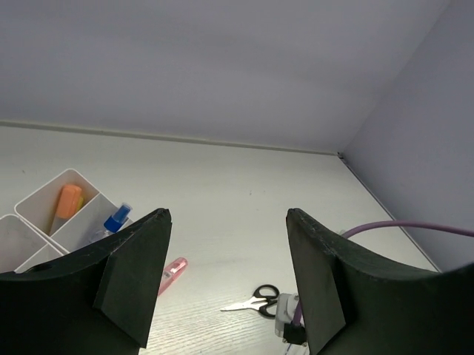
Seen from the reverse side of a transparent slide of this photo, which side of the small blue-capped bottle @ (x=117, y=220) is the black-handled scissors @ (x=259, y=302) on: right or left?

left

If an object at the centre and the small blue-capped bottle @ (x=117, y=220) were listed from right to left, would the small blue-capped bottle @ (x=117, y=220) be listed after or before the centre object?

after

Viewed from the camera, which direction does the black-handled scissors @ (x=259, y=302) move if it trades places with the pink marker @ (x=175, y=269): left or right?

left

